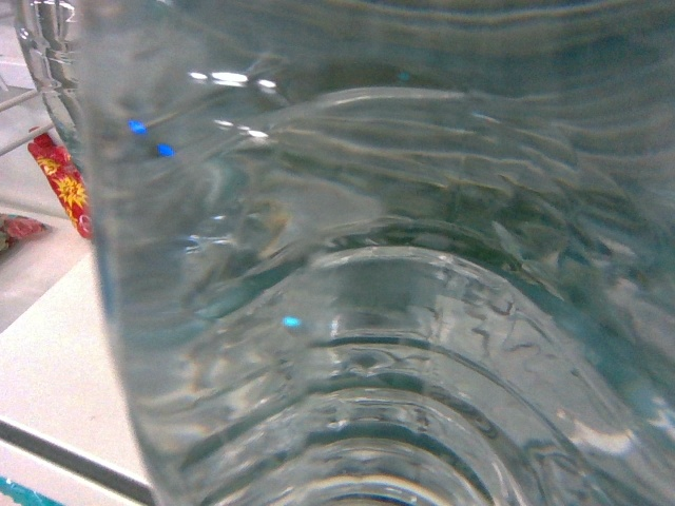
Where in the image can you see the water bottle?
(348, 265)

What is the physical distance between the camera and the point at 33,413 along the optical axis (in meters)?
0.209

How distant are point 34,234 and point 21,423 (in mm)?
619

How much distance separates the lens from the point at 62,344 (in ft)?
0.784

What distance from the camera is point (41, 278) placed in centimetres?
62.3

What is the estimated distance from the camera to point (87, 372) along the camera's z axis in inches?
8.86

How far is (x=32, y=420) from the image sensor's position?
207 millimetres

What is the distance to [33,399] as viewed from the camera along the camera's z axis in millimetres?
215

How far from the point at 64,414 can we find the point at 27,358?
0.162ft

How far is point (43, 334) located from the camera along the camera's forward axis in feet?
0.802

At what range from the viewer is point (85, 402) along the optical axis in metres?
0.213

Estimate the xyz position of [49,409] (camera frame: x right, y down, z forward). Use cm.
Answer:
(-14.7, 7.2, 21.1)

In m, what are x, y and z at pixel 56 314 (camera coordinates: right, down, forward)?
(-0.174, 0.030, 0.254)
